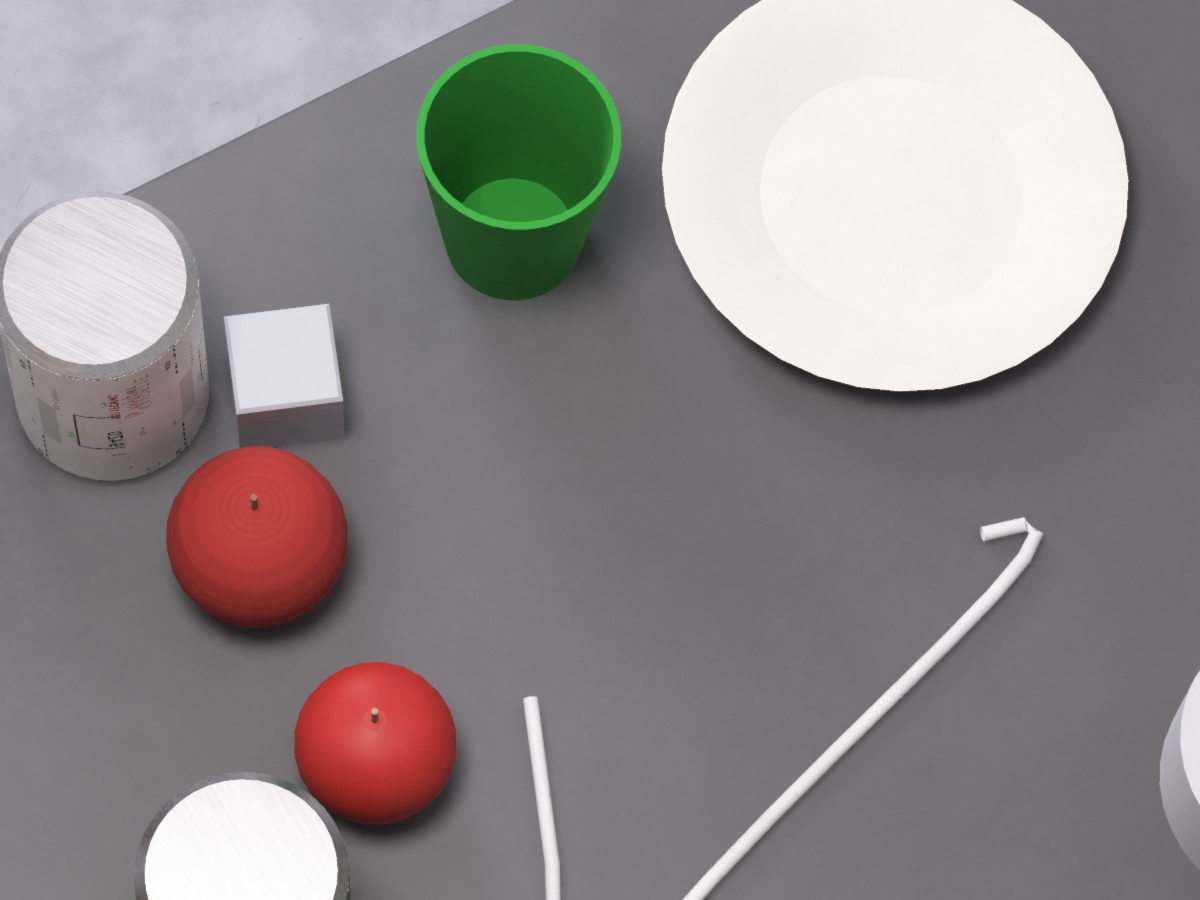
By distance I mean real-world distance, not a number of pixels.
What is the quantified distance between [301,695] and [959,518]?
0.855 feet

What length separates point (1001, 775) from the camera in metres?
1.67

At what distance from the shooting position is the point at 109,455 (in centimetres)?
166.5

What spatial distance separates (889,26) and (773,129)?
0.208 ft

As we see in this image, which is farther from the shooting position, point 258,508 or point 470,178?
point 470,178

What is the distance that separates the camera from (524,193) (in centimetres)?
174.1

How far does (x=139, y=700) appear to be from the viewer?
1663mm

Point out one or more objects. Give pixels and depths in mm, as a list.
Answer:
- cube (284, 376): 1670 mm
- cup (517, 165): 1735 mm

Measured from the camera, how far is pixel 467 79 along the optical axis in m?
1.67

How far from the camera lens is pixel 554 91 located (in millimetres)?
1684

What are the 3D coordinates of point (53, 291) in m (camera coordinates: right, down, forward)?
(-0.197, -0.057, 1.603)

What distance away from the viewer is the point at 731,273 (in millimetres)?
1720

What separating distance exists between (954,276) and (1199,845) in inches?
9.78

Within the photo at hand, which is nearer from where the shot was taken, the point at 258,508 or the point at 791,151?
the point at 258,508

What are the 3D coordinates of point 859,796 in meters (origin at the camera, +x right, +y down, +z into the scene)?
(0.097, 0.129, 1.661)

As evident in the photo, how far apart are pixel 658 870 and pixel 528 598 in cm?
11.7

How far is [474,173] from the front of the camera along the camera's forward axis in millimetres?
1730
